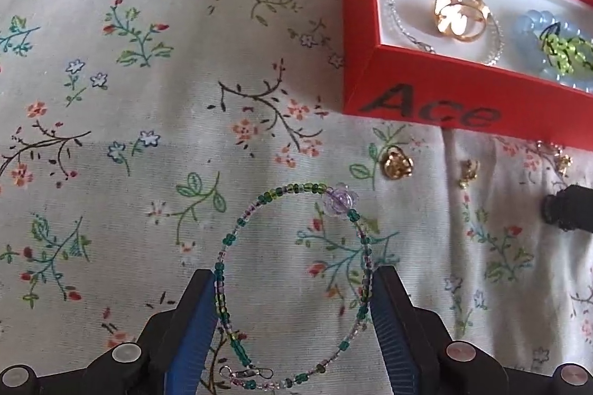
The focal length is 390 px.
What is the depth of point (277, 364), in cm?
14.2
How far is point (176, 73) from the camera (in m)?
0.175
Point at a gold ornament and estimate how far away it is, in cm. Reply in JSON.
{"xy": [397, 166], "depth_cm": 18.4}
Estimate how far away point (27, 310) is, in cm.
12.7
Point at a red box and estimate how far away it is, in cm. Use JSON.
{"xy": [483, 113], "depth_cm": 17.7}
